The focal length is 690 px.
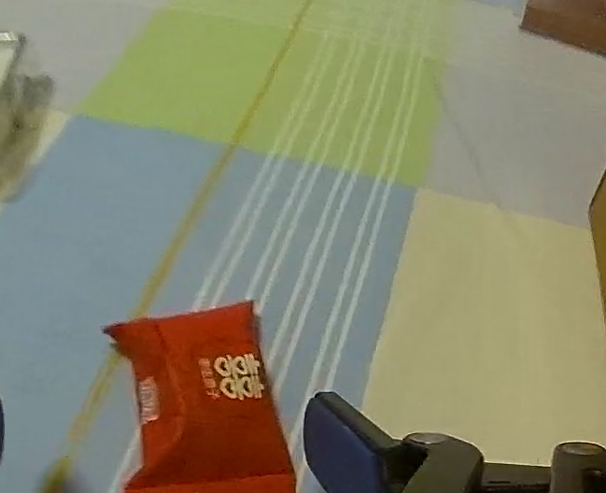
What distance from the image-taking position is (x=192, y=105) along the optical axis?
0.293 meters

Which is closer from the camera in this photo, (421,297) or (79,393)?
(79,393)

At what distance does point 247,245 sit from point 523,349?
10.3cm

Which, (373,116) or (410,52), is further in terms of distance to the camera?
(410,52)

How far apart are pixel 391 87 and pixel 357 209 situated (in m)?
0.083

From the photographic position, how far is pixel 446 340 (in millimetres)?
227

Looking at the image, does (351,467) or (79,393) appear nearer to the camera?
(351,467)

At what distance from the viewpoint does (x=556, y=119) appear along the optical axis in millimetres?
316

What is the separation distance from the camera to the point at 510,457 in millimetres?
201

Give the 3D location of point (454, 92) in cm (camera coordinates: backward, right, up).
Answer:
(-31.9, 7.3, 7.1)

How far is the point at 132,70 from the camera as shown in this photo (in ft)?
1.006

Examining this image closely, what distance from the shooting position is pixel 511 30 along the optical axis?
0.366 m

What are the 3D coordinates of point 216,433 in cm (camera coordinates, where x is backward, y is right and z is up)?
(-18.1, -2.2, -5.0)

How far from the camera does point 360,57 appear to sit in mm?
330

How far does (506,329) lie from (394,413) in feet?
0.176

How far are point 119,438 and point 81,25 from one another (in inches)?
8.90

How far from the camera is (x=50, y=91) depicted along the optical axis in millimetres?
292

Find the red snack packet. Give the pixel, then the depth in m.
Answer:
[208,415], 0.182 m
